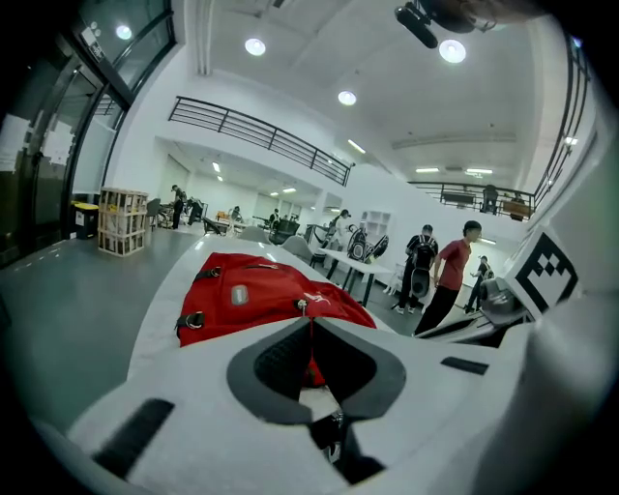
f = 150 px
- nearer item, the point at (260,138) vs the point at (347,168): the point at (260,138)
- distance from camera to the point at (199,131): 8 feet
- range to the point at (405,312): 8 feet
